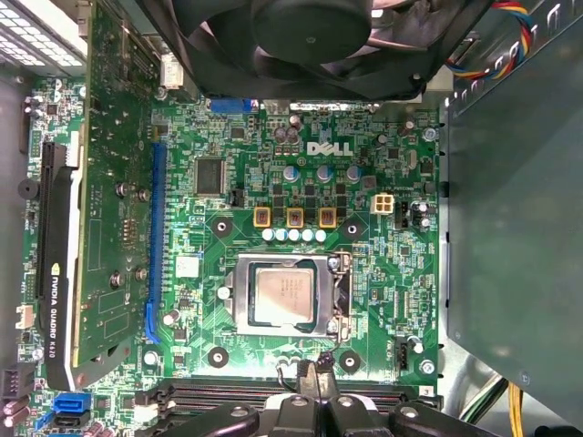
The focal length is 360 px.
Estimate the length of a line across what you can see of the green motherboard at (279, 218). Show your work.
True size ≈ 17.9 cm
Edge pixels: (80, 218), (437, 218)
Size in pixels = 437 - 80 = 357 px
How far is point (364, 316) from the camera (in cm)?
20.5
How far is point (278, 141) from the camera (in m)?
0.209
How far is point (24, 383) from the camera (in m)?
0.201
